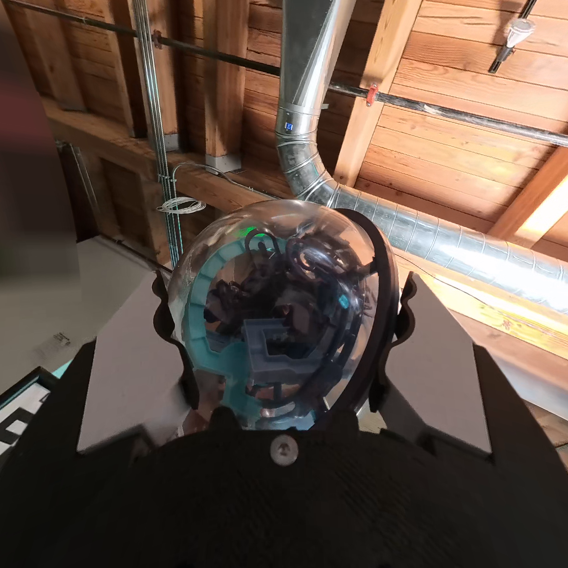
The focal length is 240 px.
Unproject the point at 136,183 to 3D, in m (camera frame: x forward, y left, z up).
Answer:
(3.320, 2.059, 1.399)

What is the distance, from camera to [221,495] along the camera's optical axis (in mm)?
43

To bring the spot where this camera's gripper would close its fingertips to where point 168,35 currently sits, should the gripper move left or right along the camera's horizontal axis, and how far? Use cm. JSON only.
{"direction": "left", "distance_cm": 101.1}

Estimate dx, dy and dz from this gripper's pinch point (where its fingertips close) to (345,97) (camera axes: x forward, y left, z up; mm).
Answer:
(1698, -479, 1434)

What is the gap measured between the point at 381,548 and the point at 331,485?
0.41 inches

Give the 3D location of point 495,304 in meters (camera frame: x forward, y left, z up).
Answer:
(1.612, -1.432, -0.141)

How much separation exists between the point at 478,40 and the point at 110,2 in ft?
9.552

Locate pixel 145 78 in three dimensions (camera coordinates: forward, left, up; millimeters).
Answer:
(1855, 1074, 1601)

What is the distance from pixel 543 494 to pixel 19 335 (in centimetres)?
396.6

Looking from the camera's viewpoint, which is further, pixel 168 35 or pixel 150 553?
pixel 168 35

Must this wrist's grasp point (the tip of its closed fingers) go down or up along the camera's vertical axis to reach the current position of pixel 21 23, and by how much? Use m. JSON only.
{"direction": "up", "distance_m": 3.002}

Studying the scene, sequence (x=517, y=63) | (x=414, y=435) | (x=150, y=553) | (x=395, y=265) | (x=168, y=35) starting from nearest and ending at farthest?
(x=150, y=553) < (x=414, y=435) < (x=395, y=265) < (x=517, y=63) < (x=168, y=35)

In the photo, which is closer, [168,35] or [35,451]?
[35,451]

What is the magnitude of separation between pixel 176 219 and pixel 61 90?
2292 mm

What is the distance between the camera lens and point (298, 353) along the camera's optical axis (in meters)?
0.114

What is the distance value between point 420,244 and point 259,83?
1.951 meters

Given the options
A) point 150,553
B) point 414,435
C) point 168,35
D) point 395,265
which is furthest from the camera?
point 168,35

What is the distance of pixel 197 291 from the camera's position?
0.129 meters

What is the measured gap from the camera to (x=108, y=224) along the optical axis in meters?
4.002

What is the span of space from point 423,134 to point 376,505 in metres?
2.296

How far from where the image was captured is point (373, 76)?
143.5 centimetres

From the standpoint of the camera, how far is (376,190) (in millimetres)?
2096

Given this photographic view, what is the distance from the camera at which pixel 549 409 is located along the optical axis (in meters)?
1.331

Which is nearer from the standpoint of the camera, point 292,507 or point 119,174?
point 292,507

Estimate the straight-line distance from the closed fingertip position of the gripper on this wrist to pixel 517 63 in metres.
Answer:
2.259

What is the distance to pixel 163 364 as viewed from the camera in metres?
0.072

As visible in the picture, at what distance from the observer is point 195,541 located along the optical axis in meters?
0.039
